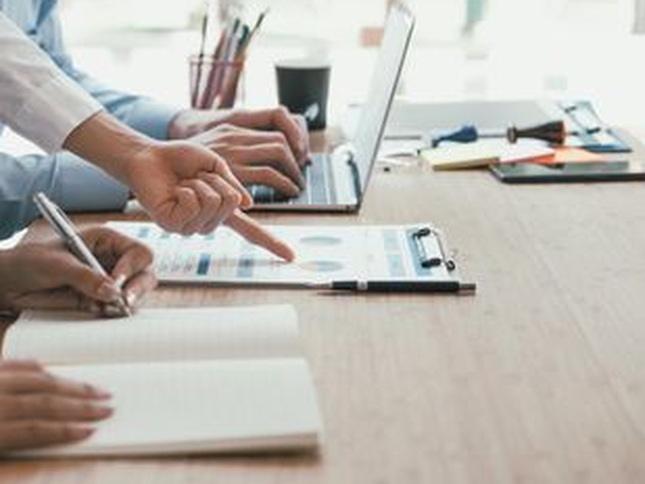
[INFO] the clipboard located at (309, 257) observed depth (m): 1.9
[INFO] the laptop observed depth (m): 2.3
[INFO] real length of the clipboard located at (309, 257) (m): 0.3
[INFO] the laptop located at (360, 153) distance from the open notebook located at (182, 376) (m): 0.8
